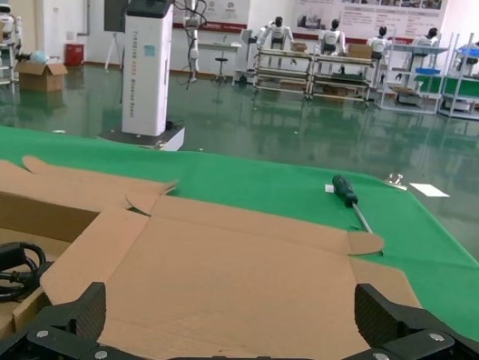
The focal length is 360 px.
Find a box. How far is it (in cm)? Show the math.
Pixel: (39, 77)
Opposite edges: (19, 76), (62, 77)
Apparent size = sqrt((62 - 19)^2 + (77 - 76)^2) = 43 px
Physical size: about 59.2 cm
Depth = focal length * physical size / apparent size = 360 * 59.2 / 43 = 495.6 cm
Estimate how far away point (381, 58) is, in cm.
556.5
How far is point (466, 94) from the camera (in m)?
5.079
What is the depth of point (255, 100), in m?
5.474
